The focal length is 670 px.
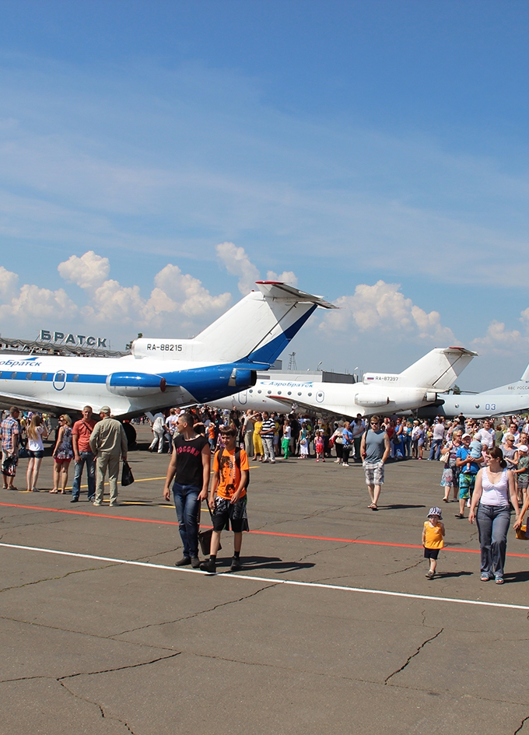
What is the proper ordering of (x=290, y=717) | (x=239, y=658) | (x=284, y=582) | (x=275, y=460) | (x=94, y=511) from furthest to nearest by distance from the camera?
(x=275, y=460)
(x=94, y=511)
(x=284, y=582)
(x=239, y=658)
(x=290, y=717)

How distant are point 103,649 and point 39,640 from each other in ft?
1.99

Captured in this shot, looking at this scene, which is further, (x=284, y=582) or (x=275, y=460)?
(x=275, y=460)

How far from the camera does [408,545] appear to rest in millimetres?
10289

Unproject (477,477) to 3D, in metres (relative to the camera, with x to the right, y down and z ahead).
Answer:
(2.75, 1.43, 8.66)

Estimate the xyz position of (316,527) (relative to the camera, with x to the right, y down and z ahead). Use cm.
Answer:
(90, 278, 1162)

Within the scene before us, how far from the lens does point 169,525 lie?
443 inches

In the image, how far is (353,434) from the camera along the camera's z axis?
82.0 ft

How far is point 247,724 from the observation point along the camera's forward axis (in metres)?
4.32

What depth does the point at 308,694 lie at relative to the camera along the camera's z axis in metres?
4.77

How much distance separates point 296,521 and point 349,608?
5.25m

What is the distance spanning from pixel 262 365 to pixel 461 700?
21005 mm

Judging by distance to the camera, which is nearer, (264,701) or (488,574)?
(264,701)

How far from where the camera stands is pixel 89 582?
7551 millimetres

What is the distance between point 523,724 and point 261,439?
65.4 ft

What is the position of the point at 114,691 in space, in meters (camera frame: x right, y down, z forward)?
(-1.06, 2.30, 4.74)

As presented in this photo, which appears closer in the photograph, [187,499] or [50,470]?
[187,499]

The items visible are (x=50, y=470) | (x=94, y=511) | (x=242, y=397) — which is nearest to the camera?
(x=94, y=511)

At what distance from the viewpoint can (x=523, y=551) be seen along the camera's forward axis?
1008 centimetres

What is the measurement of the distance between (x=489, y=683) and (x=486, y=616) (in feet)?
5.96

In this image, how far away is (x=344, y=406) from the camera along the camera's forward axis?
111 ft

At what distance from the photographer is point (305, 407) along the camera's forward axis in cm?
3441

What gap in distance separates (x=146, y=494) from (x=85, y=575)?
713 centimetres
